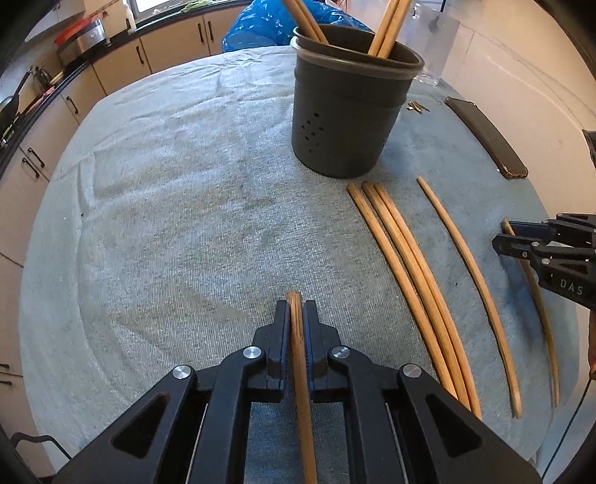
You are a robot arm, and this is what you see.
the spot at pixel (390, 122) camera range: 124 mm.
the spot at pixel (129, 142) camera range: 188 mm.
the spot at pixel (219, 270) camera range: 137 mm.
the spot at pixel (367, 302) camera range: 131 mm.
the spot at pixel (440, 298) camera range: 126 mm.
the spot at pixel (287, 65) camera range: 256 mm.
